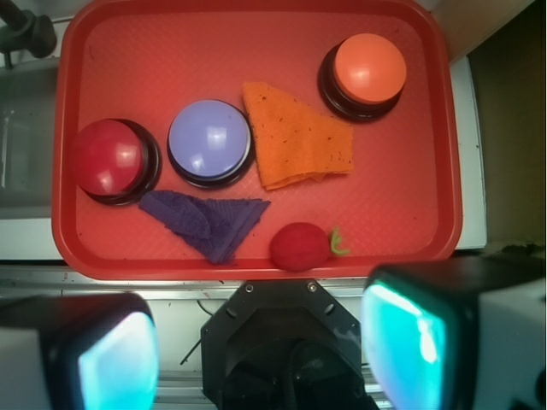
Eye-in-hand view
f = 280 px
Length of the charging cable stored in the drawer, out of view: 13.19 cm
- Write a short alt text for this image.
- Colorful dome buttons, cloths and a soft red toy on a red tray, seen from above a gripper.
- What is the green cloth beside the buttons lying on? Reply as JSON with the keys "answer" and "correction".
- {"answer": "There is no green cloth to be seen.", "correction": "The cloths are orange and dark purple, and both lie on the tray."}
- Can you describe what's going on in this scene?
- A red tray holds three dome-shaped push buttons, two cloths and a small red plush-looking item with a green stem. Part of a dark gripper shows at the bottom, with glowing blue-green surfaces on its two fingers. A sink-like basin is partly visible on the left.
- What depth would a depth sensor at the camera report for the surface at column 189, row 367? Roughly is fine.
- 0.27 meters
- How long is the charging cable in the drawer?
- 13.19 cm
